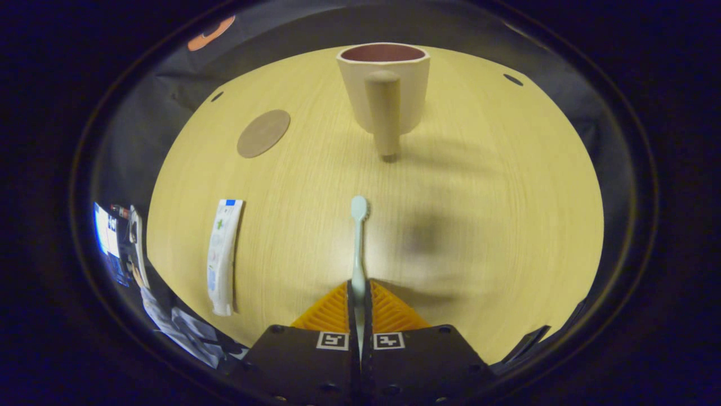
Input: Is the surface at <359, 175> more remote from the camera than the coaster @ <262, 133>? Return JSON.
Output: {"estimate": false}
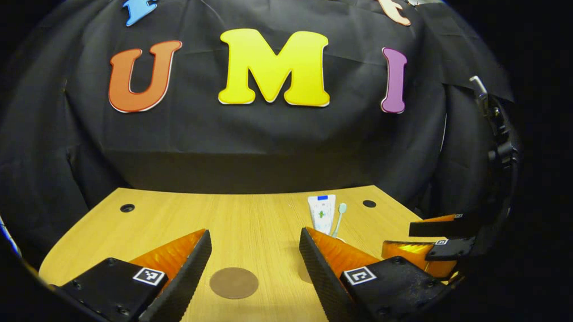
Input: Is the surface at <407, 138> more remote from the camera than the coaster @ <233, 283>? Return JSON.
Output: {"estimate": true}
